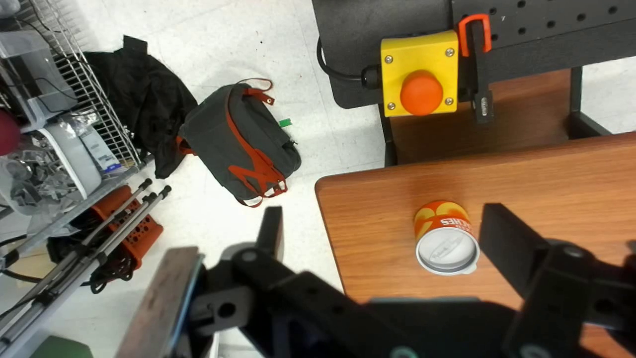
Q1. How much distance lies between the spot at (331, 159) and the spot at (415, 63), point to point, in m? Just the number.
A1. 1.03

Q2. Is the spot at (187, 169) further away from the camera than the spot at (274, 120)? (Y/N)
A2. Y.

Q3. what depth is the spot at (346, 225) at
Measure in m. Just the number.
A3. 0.49

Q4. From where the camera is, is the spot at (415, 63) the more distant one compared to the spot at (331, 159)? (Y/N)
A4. N.

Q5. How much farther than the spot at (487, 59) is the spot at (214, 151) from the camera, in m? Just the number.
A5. 0.83

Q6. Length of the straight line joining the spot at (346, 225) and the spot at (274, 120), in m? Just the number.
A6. 0.90

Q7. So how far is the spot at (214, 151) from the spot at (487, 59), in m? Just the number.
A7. 0.98

